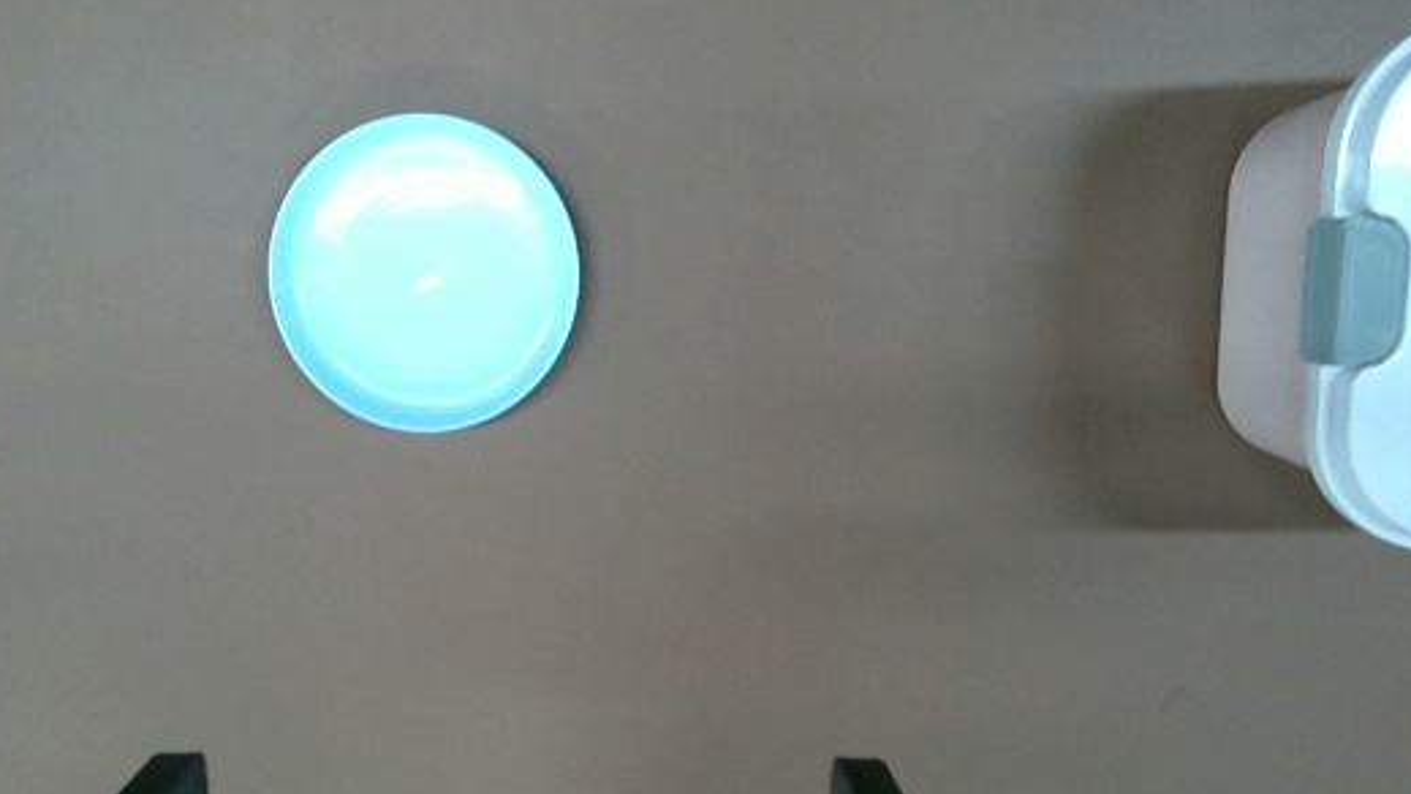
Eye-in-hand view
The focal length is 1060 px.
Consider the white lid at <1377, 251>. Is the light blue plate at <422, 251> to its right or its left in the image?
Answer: Left.
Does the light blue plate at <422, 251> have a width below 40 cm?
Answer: Yes.
